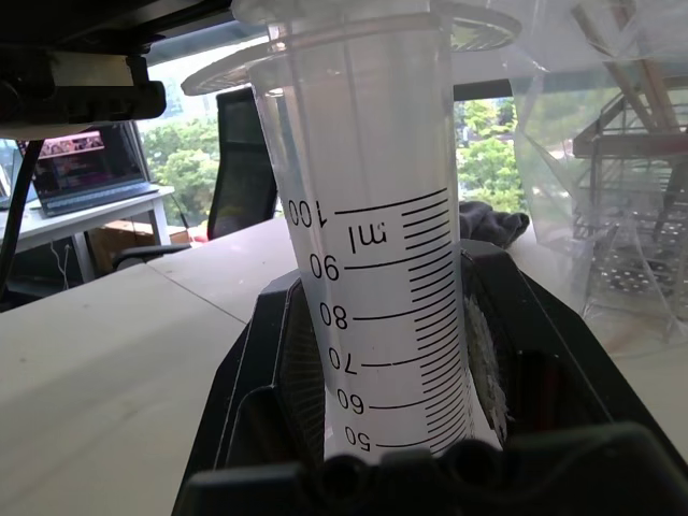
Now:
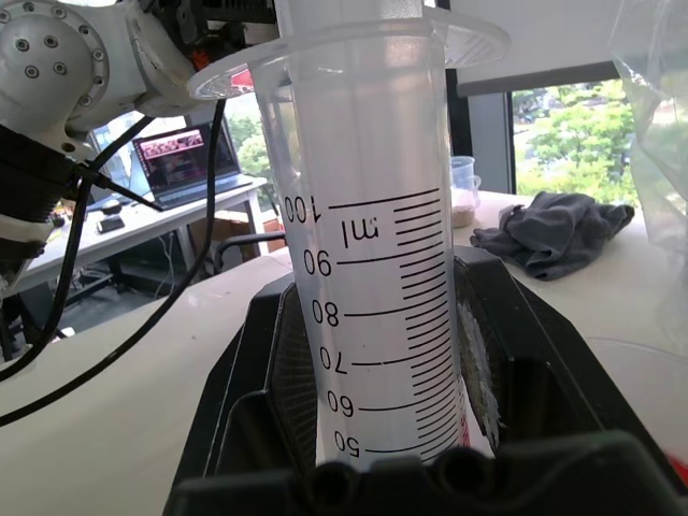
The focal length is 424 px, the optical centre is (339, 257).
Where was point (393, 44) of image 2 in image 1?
moved
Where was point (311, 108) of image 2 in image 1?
moved
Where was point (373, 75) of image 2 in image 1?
moved
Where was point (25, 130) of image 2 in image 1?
out of view
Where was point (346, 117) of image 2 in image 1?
moved
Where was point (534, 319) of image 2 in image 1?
on the gripper
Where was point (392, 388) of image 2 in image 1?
moved
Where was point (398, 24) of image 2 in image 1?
moved
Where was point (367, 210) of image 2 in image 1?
moved
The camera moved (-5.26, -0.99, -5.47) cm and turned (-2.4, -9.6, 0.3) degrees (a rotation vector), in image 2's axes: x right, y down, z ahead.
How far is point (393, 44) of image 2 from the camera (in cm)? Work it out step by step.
Match in image 1: it moved, so can't triangulate
Depth by eye ≈ 6.9 cm
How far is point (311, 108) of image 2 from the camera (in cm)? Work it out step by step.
Match in image 1: it moved, so can't triangulate
Depth by eye ≈ 7.1 cm
